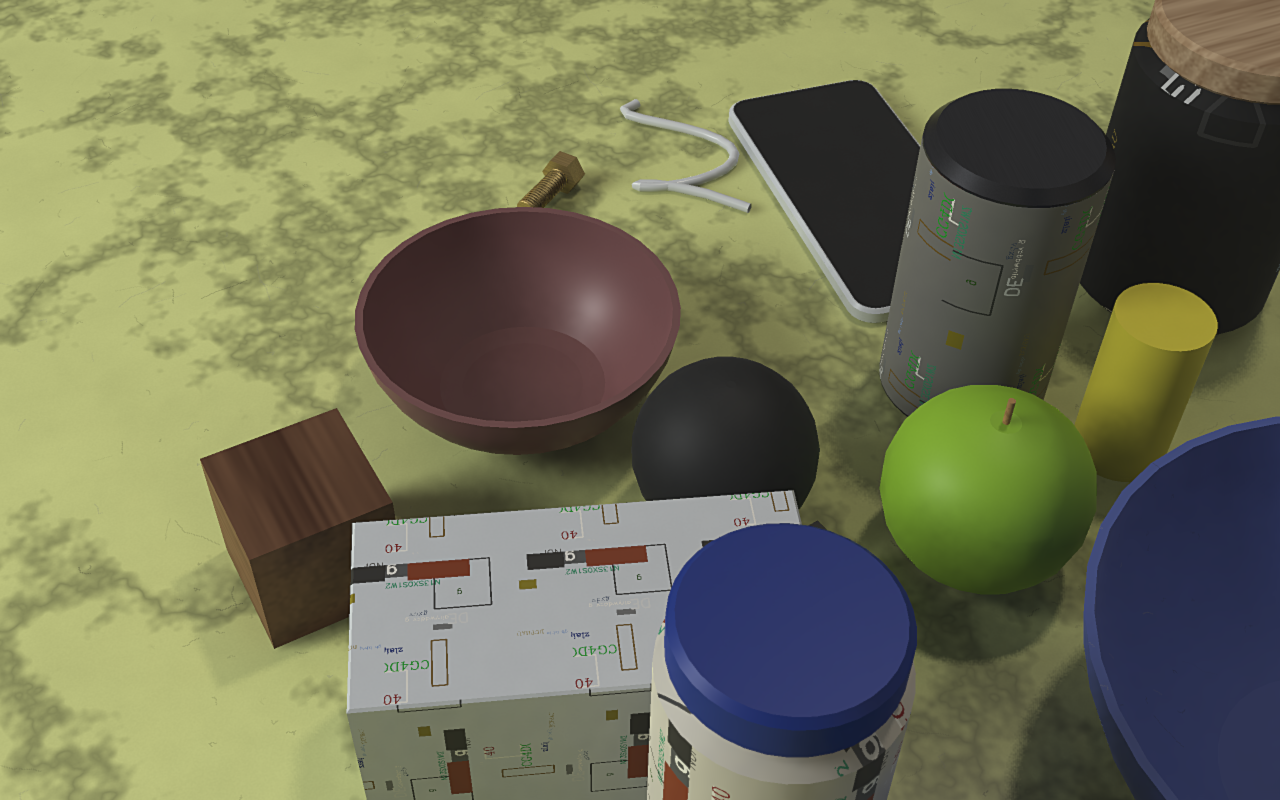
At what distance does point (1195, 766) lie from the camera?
469 millimetres

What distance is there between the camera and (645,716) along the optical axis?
1.346 ft

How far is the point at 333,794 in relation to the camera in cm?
46.4

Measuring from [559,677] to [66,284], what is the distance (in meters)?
0.342

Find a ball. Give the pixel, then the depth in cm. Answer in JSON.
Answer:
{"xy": [724, 434], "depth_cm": 49.1}

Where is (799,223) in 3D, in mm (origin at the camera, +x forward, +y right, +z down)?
(654, 71, -78)

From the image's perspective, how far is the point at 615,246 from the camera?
0.591m

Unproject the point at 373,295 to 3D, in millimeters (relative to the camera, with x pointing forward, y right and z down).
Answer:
(566, -102, -40)

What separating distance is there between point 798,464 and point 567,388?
4.76 inches

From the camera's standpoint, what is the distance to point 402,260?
0.581 meters

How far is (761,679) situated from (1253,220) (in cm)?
35.0

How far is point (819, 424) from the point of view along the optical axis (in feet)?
1.899

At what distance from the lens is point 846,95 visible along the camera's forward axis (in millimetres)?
721

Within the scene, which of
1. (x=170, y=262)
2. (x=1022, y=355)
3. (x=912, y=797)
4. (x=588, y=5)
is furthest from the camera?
(x=588, y=5)

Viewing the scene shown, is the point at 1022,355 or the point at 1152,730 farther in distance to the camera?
the point at 1022,355

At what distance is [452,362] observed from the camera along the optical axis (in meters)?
0.593

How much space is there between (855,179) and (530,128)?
159 mm

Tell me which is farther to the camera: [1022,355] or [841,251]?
[841,251]
